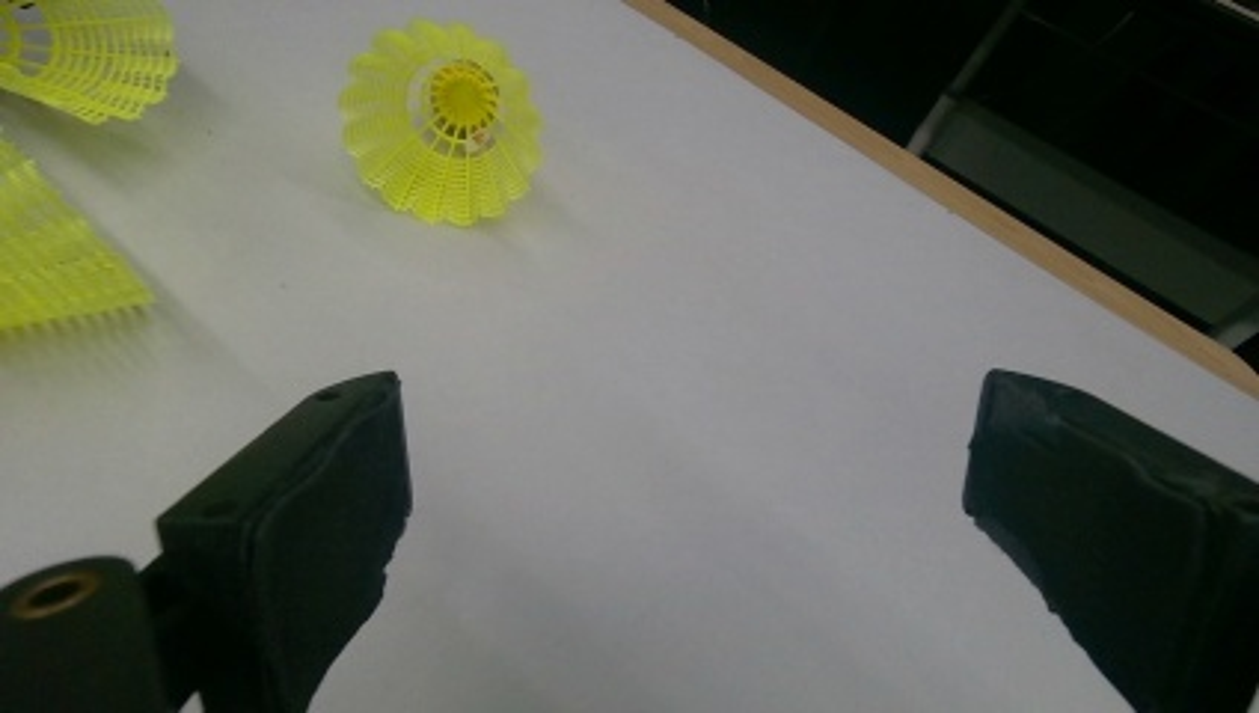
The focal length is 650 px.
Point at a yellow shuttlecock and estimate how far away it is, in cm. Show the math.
Pixel: (443, 126)
Edge pixels: (352, 153), (526, 95)
Apparent size = √((526 - 352)² + (153 - 95)²) = 183 px
Real size ≈ 6.1 cm
Distance from the camera = focal length × real size / apparent size = 650 × 6.1 / 183 = 21.7 cm
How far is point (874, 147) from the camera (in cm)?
43.4
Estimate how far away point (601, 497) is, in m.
0.173
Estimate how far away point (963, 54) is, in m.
1.365
